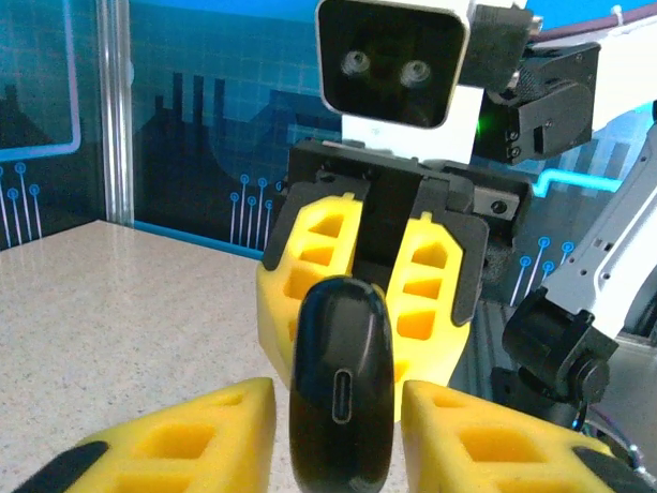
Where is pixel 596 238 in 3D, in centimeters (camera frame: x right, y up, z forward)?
(24.1, 0.7, 37.0)

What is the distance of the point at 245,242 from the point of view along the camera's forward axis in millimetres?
833

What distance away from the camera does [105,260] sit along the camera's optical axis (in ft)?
2.227

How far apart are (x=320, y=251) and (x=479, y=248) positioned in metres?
0.050

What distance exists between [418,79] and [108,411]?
41.2cm

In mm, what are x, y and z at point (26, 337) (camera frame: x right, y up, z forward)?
(-346, -104, 475)

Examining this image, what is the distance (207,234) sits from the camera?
2.800 ft

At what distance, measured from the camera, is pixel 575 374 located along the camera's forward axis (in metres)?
0.352

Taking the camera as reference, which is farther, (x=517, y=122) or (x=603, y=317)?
(x=603, y=317)

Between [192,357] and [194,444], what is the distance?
1.464 ft

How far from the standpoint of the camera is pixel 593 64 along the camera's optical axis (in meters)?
0.236

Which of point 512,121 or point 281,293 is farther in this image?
point 512,121

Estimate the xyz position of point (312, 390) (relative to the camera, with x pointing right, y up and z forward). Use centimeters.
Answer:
(-0.3, -2.7, 7.8)

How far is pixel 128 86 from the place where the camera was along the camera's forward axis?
79.6 cm

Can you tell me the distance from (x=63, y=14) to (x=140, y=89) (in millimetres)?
159

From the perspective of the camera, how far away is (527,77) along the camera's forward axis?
221mm

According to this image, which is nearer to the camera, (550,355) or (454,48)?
(454,48)

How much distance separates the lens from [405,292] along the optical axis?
13.0 centimetres

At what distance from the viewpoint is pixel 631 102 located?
273mm

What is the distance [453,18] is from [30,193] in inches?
31.22

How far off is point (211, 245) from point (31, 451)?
52.2cm

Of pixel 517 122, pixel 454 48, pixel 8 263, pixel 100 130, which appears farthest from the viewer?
pixel 100 130

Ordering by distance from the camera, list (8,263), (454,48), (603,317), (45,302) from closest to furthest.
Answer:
(454,48), (603,317), (45,302), (8,263)
